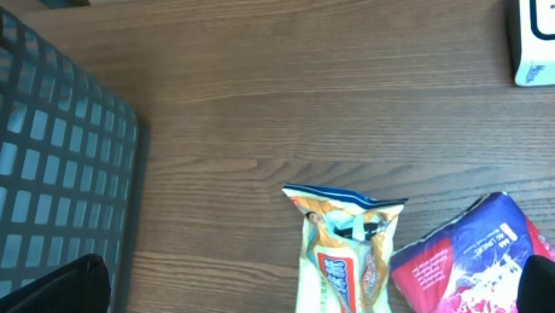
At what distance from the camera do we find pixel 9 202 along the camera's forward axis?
337mm

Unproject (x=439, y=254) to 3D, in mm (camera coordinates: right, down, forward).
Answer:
(148, 89, 351)

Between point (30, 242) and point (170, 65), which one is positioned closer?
point (30, 242)

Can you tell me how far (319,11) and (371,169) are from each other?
0.754 ft

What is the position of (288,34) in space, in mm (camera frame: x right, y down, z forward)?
(16, -166, 528)

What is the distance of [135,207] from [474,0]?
0.499 metres

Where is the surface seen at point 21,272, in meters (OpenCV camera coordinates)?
(-0.214, 0.097, 0.348)

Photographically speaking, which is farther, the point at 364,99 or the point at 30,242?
the point at 364,99

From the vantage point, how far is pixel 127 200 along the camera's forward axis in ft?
1.620

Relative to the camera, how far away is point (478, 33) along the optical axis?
444 millimetres

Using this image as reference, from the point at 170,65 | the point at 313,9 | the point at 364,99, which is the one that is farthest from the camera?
the point at 170,65

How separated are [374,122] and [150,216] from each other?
0.312 meters

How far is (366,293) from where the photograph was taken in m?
0.365

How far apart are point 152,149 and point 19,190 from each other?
0.215 meters

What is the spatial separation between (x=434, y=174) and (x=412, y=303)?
14.2cm

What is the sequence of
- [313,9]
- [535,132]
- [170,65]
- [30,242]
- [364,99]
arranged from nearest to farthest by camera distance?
1. [30,242]
2. [535,132]
3. [364,99]
4. [313,9]
5. [170,65]

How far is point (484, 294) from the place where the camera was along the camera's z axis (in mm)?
328

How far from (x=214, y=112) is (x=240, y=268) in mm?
205

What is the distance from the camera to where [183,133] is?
54.3 centimetres

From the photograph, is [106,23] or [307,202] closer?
[307,202]

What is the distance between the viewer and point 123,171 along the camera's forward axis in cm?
48.4

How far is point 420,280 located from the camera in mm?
352

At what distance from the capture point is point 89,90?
431 millimetres
